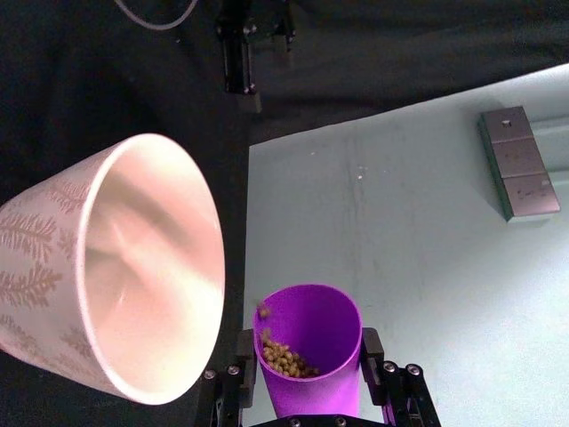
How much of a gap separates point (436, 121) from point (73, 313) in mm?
909

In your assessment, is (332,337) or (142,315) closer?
(332,337)

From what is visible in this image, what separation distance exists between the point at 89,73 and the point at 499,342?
2.491ft

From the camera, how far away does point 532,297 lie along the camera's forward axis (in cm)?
66.8

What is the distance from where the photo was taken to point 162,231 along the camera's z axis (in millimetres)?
243

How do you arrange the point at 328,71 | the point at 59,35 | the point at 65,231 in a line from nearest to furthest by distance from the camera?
the point at 65,231 < the point at 59,35 < the point at 328,71

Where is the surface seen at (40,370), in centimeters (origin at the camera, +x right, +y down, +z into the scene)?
(-13.4, 8.6, 19.1)

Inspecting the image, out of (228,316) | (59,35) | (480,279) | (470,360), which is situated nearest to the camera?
(59,35)

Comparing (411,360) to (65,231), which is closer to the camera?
(65,231)

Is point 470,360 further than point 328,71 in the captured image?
No

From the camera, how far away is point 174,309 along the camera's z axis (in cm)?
23.2

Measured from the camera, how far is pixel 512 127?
0.789 m

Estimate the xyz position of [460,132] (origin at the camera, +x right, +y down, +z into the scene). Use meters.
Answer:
(0.425, -0.196, 0.839)

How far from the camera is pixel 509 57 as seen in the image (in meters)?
0.787

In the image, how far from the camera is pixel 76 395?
214 mm

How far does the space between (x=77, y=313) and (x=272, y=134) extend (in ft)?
2.506

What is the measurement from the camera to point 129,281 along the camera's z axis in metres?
0.238

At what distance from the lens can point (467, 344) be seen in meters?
0.664

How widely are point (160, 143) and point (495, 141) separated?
0.816 m

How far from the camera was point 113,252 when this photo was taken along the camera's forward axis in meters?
0.230

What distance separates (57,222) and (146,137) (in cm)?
5.7

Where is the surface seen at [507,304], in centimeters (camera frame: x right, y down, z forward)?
(43.4, 17.6, 67.4)

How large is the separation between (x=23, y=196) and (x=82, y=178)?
5.1 cm
